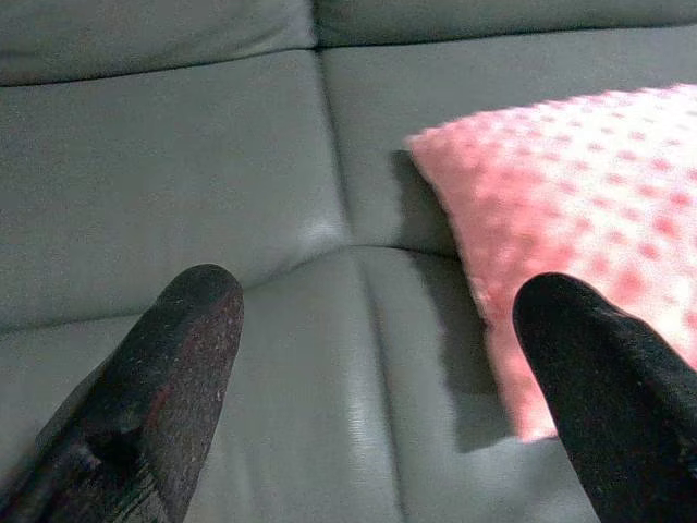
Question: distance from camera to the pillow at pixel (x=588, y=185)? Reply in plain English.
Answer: Estimated at 28.0 cm.

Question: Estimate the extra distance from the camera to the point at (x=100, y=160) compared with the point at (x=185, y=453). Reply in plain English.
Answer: Close to 33.9 cm.

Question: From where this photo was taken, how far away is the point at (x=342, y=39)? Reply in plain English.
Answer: Depth: 52.9 cm.

